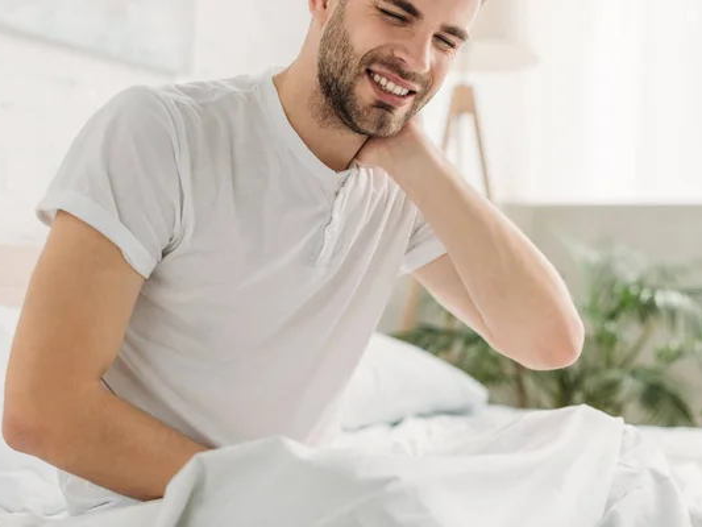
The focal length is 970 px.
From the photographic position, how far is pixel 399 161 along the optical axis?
4.50 ft

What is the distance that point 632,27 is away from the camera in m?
3.51

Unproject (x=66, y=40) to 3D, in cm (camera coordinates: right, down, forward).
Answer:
(-59, -47, 202)

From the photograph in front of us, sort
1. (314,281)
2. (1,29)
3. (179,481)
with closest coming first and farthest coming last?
(179,481) < (314,281) < (1,29)

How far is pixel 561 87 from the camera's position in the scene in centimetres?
367

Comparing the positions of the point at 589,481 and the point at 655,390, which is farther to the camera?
the point at 655,390

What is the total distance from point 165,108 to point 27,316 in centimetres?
33

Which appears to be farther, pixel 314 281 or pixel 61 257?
pixel 314 281

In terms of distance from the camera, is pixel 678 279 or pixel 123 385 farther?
pixel 678 279

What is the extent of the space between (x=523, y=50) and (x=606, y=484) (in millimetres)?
2214

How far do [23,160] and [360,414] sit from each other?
0.89m

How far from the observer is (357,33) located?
1274 millimetres

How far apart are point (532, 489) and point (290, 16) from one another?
6.76 feet

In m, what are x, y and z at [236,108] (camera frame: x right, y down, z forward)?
(-0.15, -0.21, 1.29)

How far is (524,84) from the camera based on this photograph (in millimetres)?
3755

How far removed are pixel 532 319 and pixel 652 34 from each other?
2.40 metres

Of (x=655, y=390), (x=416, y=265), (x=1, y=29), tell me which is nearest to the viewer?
(x=416, y=265)

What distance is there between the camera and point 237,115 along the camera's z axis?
1.28m

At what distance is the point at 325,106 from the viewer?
129cm

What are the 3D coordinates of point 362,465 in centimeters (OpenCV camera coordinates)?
(1, 18, 84)

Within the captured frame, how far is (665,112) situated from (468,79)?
2.40 feet

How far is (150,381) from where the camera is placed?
1.18 m

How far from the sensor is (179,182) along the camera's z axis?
1153mm
